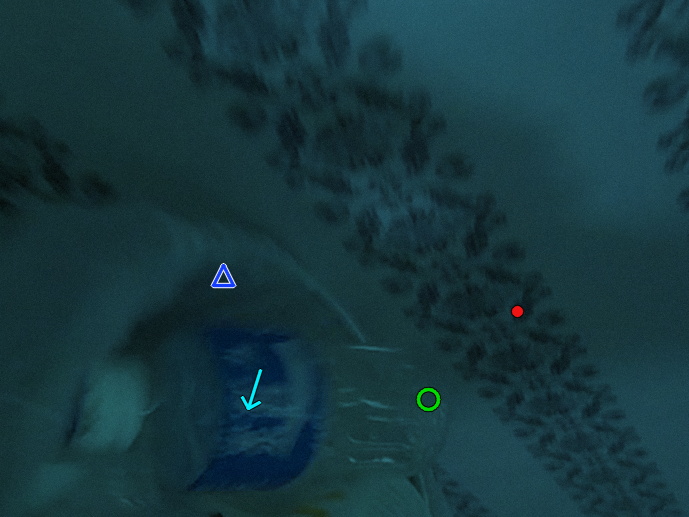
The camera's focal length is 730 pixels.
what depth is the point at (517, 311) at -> 36.0 cm
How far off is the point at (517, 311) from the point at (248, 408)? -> 15.9 cm
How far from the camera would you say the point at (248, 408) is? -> 25.8 cm
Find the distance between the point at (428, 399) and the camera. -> 43.1 cm
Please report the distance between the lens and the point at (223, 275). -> 29.2 cm
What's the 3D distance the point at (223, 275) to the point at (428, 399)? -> 18.7 cm
